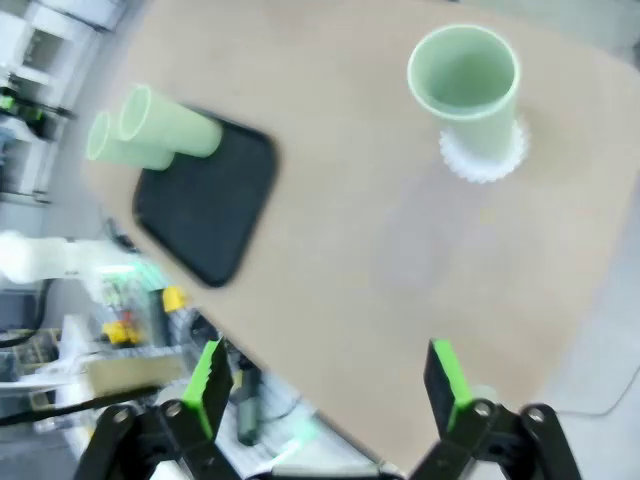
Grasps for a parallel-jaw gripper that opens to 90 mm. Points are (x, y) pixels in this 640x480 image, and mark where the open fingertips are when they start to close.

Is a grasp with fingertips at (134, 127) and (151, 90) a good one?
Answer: No

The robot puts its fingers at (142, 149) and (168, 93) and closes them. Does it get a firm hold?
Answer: Yes

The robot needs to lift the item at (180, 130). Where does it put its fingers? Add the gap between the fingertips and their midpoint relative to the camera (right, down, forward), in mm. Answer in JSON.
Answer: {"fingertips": [[140, 147], [160, 90]], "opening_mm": 90, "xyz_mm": [-255, -199, 471]}

